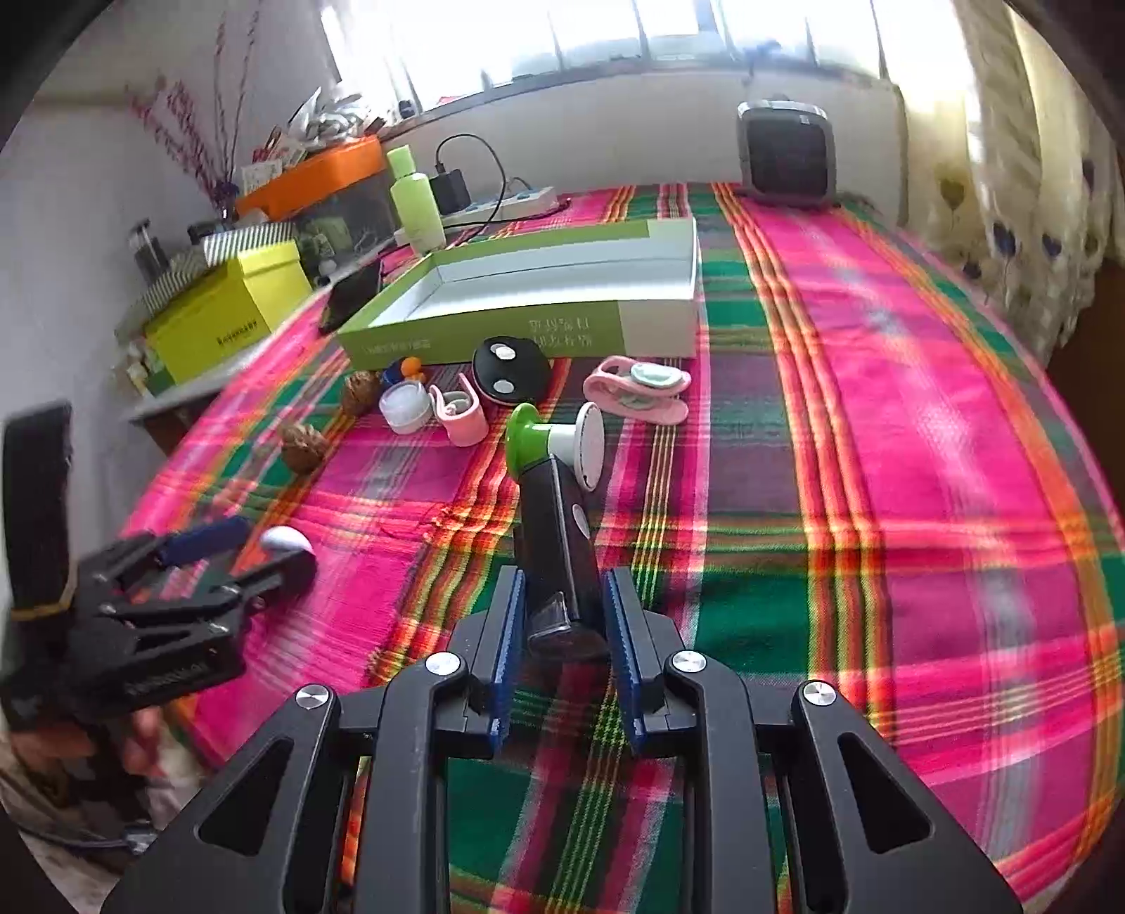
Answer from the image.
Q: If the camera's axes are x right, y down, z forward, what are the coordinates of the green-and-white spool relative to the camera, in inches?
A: (0.0, -0.5, 6.3)
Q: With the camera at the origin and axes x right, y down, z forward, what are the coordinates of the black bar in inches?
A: (0.0, 0.8, 5.0)
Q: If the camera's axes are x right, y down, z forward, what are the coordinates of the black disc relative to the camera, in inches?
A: (-1.0, -2.1, 8.6)
